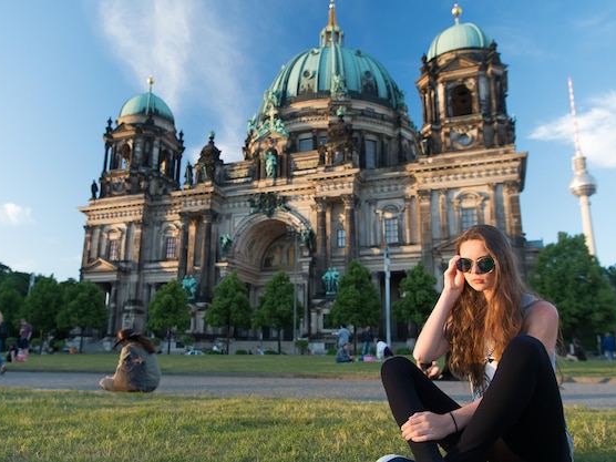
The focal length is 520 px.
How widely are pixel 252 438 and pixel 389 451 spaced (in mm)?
1244

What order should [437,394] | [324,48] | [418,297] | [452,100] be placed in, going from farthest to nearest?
[324,48] → [452,100] → [418,297] → [437,394]

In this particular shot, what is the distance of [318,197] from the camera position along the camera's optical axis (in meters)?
42.0

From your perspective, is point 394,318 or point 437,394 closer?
point 437,394

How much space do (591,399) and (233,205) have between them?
39869mm

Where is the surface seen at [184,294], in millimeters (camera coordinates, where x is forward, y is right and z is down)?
(40823, -9721, 4973)

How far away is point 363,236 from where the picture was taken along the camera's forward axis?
4207 centimetres

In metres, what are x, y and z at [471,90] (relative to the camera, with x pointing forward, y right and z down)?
(41.00, 13.08, -11.25)

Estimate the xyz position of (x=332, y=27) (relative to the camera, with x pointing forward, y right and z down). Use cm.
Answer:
(6664, 324, -2636)

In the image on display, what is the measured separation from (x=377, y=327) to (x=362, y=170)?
13452mm

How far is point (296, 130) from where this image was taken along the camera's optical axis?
53.0m

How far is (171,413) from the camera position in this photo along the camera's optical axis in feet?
19.1

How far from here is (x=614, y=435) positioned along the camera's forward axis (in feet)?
15.5

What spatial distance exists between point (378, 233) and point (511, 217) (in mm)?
10376

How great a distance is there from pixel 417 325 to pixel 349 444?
112ft

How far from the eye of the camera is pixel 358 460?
3777 millimetres

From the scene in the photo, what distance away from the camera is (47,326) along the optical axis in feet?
149

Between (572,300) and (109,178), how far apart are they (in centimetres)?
4294

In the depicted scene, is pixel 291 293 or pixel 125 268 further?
pixel 125 268

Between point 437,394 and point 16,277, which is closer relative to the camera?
point 437,394

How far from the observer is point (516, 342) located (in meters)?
2.60

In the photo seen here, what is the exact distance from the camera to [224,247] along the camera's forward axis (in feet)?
146

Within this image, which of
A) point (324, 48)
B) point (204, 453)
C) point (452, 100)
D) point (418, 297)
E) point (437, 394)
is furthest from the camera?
point (324, 48)
